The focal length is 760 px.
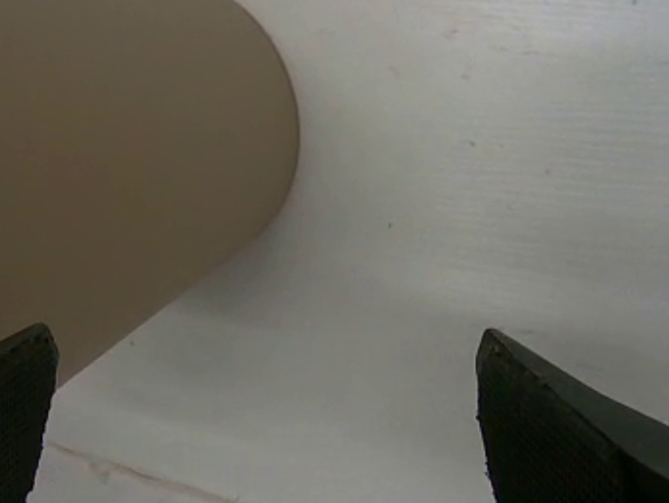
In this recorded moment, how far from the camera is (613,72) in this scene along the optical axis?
335 mm

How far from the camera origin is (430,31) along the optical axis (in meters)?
0.359

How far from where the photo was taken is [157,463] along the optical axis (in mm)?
508

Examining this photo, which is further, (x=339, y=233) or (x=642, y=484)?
(x=339, y=233)

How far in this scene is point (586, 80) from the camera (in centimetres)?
33.9

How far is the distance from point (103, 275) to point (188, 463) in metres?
0.282

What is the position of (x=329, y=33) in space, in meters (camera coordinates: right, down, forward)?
(-0.003, -0.108, 0.377)

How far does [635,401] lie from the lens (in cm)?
37.2

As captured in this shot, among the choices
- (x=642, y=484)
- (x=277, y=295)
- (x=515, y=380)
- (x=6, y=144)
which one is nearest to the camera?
(x=642, y=484)

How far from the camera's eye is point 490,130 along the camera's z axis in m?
0.361

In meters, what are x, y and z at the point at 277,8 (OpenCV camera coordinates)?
(-0.029, -0.123, 0.383)

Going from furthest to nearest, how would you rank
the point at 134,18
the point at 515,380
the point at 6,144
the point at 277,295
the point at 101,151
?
the point at 277,295 > the point at 134,18 > the point at 101,151 > the point at 6,144 > the point at 515,380

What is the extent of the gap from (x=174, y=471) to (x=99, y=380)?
8.0 cm

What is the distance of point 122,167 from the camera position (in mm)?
255

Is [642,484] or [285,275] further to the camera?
[285,275]

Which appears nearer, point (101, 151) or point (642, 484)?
point (642, 484)

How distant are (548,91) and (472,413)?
171 mm

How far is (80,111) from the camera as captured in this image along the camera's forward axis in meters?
0.240

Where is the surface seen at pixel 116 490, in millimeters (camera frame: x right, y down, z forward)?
(-154, 169, 524)

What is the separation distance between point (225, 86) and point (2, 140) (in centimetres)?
13.8

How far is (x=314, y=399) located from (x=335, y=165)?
140 millimetres

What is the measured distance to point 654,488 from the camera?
77 mm

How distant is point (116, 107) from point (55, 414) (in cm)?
34.7
